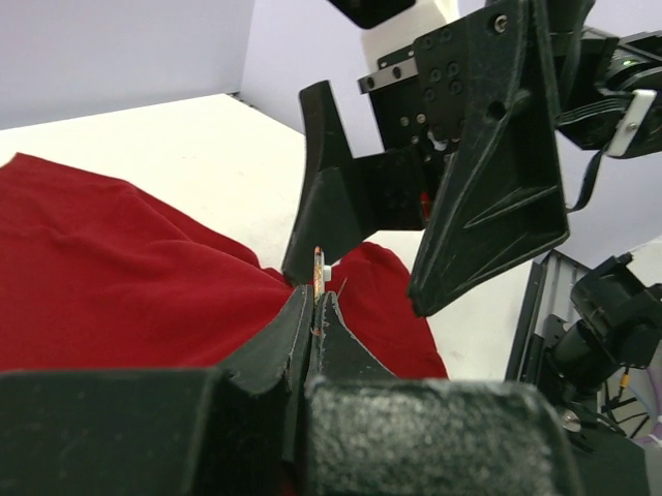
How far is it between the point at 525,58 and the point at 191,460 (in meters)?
0.18

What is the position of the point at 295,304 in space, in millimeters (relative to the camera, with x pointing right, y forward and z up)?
(-10, 123, -16)

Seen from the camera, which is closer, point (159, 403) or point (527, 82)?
point (159, 403)

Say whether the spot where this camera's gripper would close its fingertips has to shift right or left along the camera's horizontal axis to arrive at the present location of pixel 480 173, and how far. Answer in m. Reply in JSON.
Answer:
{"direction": "right", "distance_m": 0.064}

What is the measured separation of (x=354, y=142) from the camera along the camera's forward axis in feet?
2.76

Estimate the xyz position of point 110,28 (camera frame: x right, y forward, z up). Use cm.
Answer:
(-33.7, 62.0, 34.6)

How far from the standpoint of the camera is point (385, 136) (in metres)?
0.24

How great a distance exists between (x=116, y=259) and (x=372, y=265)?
0.29m

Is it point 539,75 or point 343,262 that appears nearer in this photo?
point 539,75

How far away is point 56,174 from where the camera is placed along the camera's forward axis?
49.4cm

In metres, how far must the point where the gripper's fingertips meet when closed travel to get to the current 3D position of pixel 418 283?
0.04

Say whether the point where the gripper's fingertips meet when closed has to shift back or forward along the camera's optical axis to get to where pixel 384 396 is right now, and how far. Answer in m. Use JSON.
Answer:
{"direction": "back", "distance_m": 0.117}

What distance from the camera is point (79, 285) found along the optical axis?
1.235 feet

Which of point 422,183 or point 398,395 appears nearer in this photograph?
point 398,395

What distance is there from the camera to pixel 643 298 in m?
0.37

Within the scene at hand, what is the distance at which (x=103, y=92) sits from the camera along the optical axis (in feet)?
2.20

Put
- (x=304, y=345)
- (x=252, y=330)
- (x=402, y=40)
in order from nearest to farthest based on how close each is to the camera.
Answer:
(x=304, y=345), (x=402, y=40), (x=252, y=330)

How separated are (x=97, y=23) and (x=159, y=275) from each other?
445 mm

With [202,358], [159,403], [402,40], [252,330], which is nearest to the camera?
[159,403]

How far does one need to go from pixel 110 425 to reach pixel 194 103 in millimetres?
851

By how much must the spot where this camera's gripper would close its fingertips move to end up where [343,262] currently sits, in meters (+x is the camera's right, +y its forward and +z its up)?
(0.023, 0.354, 0.004)

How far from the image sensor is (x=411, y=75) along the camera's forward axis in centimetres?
21.2

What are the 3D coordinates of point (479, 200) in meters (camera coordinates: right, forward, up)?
(0.061, 0.164, 0.021)

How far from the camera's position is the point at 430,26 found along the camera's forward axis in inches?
7.94

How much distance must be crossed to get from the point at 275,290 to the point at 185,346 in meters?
0.11

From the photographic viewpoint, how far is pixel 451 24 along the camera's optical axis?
17.9 centimetres

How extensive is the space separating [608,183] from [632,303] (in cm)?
35.7
